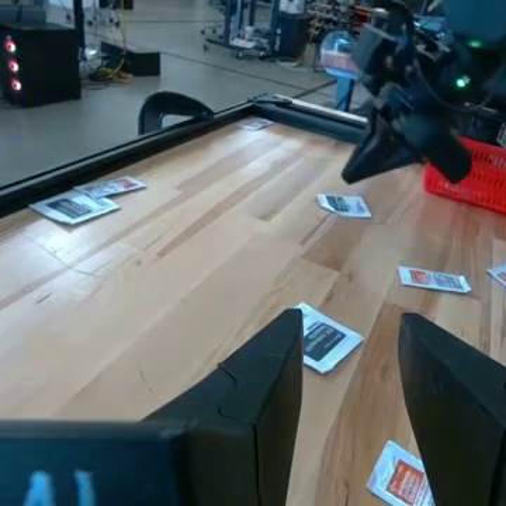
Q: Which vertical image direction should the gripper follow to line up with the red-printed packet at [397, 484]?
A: down
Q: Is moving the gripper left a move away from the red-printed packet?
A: yes
